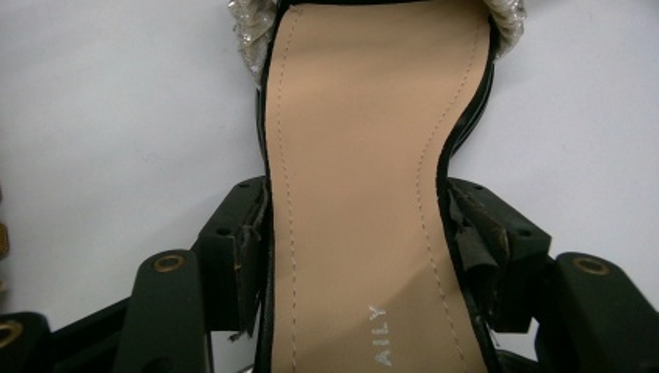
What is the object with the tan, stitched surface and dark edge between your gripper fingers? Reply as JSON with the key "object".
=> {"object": "sandal"}
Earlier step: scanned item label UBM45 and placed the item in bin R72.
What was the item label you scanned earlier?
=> UBM45
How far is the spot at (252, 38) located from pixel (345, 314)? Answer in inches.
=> 3.1 inches.
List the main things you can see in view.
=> A sandal, black gripper fingers, a white surface
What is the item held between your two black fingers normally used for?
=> It is worn on the foot for walking.
